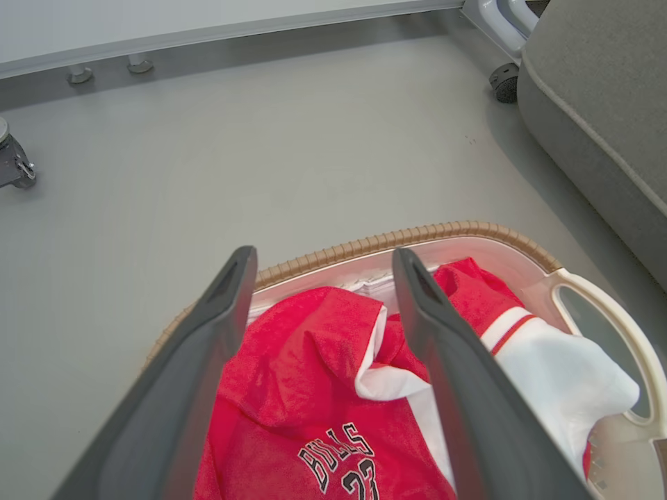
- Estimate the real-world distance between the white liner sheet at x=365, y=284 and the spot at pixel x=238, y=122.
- 34.0 centimetres.
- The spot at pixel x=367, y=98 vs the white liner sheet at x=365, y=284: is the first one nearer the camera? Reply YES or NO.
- NO.
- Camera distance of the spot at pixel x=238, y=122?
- 48.3 centimetres.
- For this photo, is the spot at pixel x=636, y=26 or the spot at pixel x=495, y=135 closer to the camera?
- The spot at pixel x=636, y=26.
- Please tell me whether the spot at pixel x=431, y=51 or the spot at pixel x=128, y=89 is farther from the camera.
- The spot at pixel x=431, y=51.
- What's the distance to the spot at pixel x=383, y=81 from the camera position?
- 56.3 centimetres.
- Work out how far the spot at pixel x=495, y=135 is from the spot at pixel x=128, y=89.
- 57.3 centimetres.
